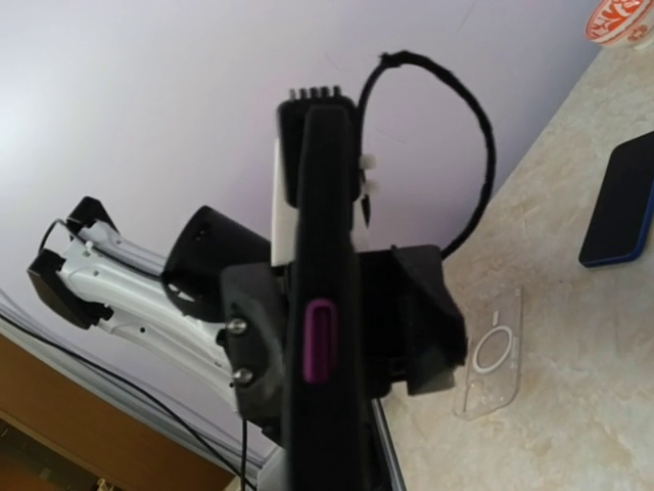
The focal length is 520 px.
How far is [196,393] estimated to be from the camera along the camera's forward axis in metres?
0.81

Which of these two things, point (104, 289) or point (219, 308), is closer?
point (219, 308)

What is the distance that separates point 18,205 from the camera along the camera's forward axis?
2.392 ft

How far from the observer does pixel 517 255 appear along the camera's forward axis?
1.892 ft

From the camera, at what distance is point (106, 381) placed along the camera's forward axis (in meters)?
0.79

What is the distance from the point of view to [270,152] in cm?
73.5

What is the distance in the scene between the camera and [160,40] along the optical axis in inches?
26.78

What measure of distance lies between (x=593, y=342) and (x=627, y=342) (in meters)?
0.04

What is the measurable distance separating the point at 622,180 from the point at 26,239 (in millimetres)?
804

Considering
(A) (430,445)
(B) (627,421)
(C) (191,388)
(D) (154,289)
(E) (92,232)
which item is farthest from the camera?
(C) (191,388)

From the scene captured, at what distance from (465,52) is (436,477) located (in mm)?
564

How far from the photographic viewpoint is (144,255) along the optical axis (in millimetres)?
426

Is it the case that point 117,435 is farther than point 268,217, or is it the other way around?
point 117,435

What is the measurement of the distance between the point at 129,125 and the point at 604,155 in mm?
619

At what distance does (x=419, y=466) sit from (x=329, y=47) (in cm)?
54.5

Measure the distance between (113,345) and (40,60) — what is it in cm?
44.4

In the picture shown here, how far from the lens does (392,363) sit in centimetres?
23.2

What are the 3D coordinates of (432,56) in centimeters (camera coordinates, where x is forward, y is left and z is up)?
(71.2, -15.8, 27.0)

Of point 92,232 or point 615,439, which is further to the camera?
point 92,232

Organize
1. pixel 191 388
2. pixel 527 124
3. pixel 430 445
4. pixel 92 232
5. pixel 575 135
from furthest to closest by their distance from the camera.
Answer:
pixel 191 388 → pixel 527 124 → pixel 575 135 → pixel 430 445 → pixel 92 232

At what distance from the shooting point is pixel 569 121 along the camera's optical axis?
0.64 metres

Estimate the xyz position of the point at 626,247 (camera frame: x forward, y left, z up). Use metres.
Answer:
(0.410, -0.262, -0.001)

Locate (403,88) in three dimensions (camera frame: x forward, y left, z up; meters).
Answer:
(0.721, -0.115, 0.224)
